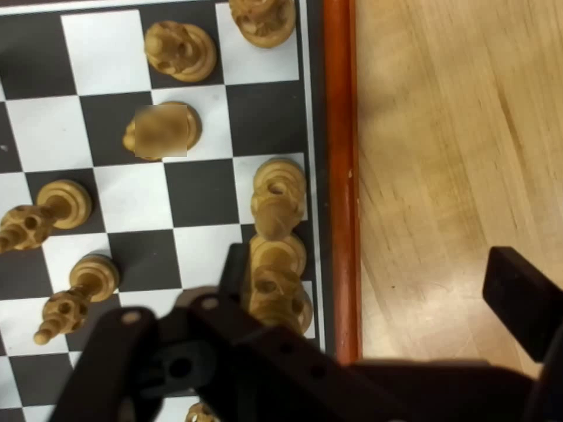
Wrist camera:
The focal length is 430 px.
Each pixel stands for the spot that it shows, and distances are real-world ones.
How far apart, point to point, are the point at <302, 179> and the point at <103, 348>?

about 6.1 inches

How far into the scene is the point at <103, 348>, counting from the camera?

about 3.7 inches

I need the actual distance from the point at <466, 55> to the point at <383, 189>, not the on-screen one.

about 3.5 inches

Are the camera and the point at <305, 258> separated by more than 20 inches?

no

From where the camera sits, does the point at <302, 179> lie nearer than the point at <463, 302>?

yes

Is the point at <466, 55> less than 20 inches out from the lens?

yes

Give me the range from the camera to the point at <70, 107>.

about 9.2 inches

